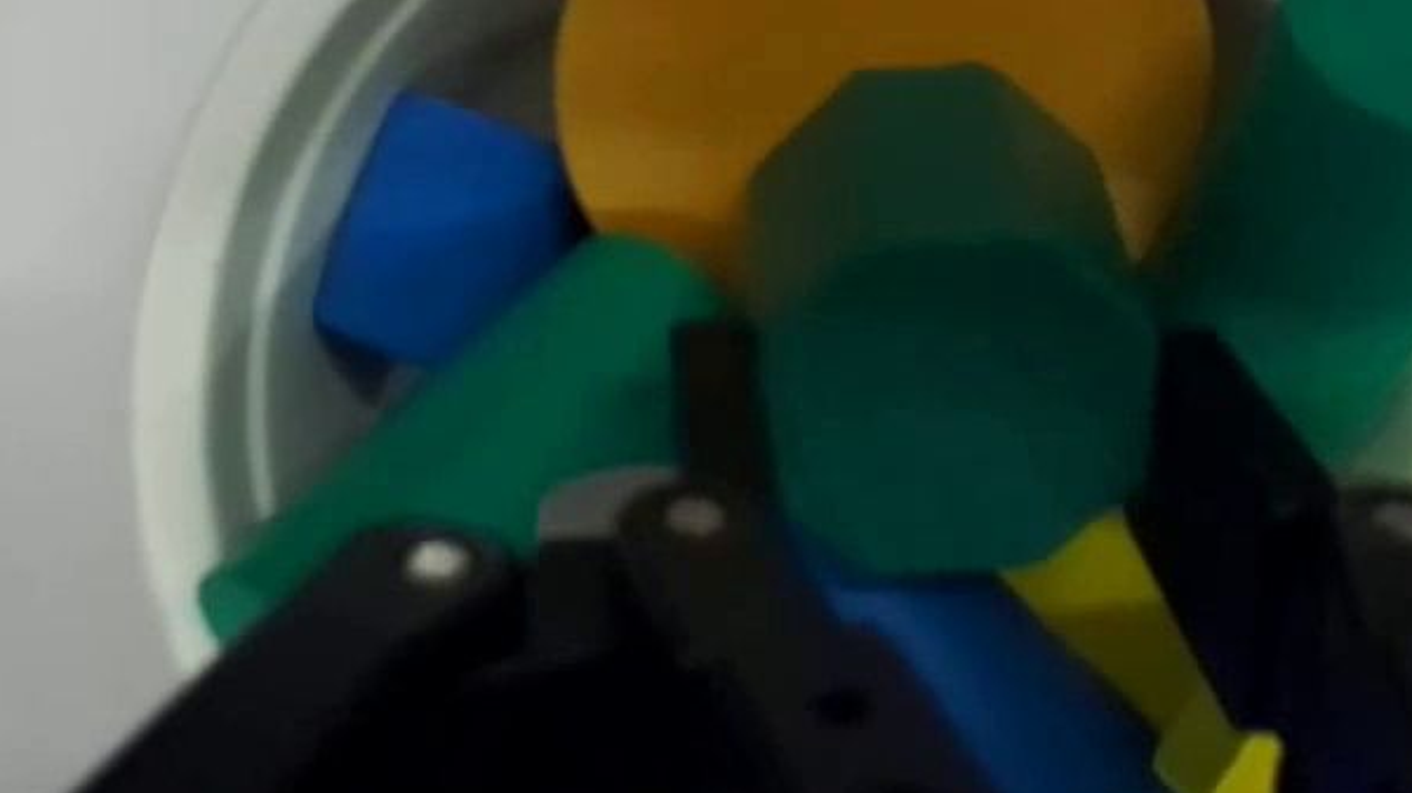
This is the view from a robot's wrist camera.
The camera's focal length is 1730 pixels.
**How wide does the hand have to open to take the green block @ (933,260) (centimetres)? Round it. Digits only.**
3

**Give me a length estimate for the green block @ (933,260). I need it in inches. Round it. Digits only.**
2

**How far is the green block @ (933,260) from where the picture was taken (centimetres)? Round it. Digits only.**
15

